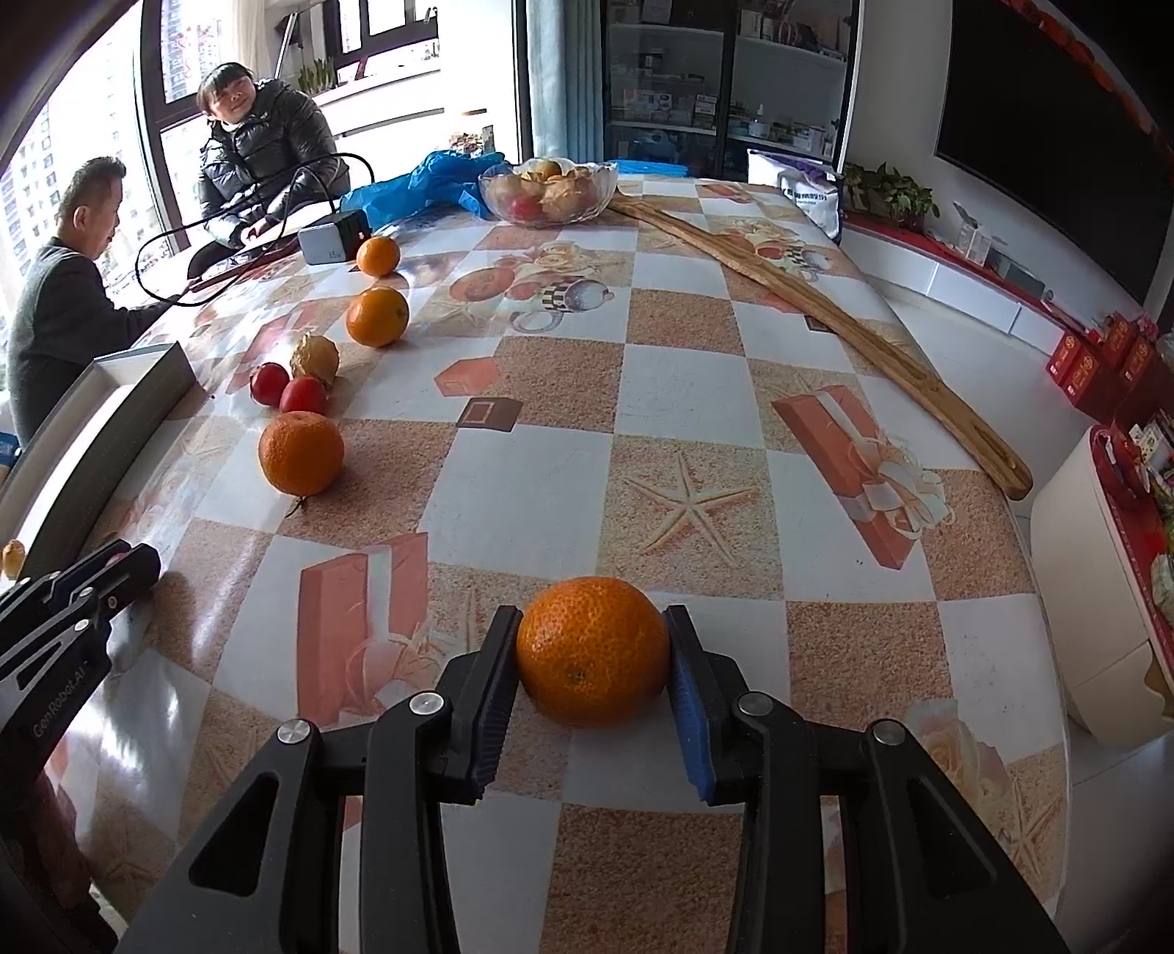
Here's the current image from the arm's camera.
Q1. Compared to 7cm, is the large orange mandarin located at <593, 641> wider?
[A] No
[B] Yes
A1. [A] No

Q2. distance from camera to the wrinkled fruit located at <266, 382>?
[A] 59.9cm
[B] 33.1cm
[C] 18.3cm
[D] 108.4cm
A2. [C] 18.3cm

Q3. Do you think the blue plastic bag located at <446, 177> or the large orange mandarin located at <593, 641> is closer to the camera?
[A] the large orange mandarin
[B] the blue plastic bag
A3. [A] the large orange mandarin

